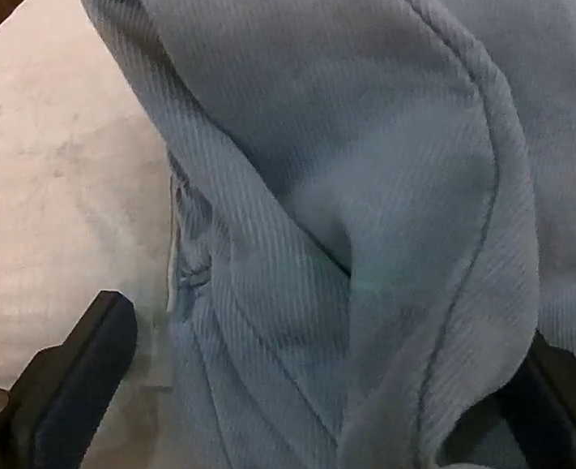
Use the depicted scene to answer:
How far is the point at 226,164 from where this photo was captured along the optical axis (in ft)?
0.324

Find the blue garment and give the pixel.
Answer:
(387,101)

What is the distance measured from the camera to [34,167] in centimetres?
17.5

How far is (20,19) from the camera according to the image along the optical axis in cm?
19.7

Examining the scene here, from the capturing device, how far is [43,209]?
0.559ft

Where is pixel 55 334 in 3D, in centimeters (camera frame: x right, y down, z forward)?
(-8.0, 3.6, 15.7)

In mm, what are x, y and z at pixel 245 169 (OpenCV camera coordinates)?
(-9, -13, 99)

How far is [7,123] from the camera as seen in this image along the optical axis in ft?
0.591

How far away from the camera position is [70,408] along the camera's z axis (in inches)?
3.24

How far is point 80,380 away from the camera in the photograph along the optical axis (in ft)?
0.285

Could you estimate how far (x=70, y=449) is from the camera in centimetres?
8.1
